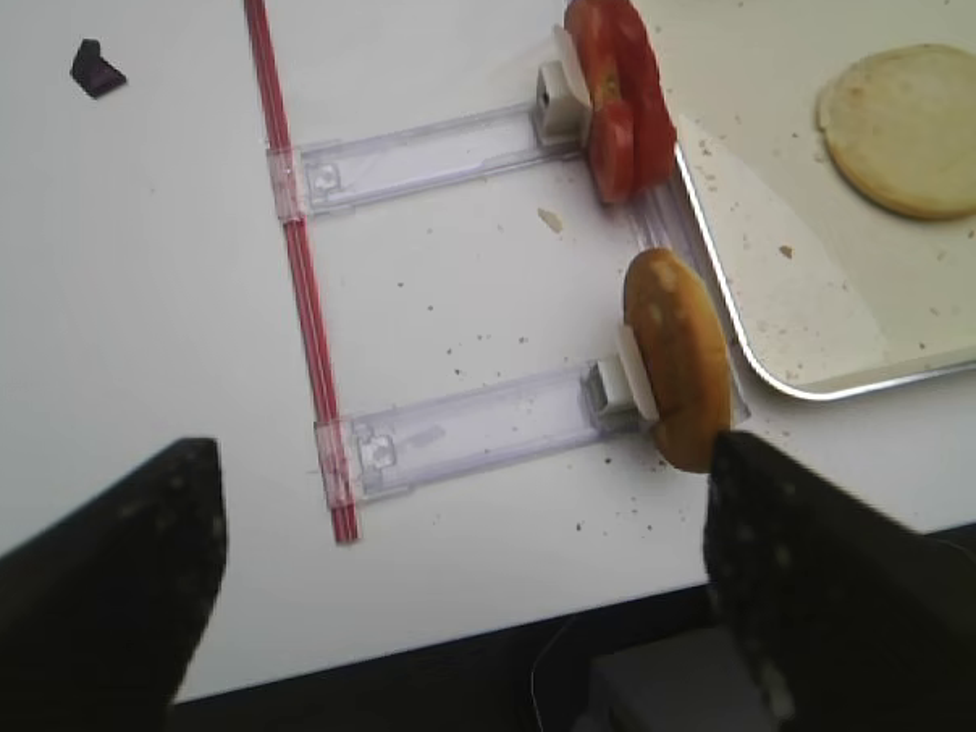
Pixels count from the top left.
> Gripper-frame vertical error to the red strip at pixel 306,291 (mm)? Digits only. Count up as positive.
-60
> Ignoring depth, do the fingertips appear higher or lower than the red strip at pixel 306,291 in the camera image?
lower
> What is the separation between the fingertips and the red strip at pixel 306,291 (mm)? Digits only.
269
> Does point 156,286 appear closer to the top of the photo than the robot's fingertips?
yes
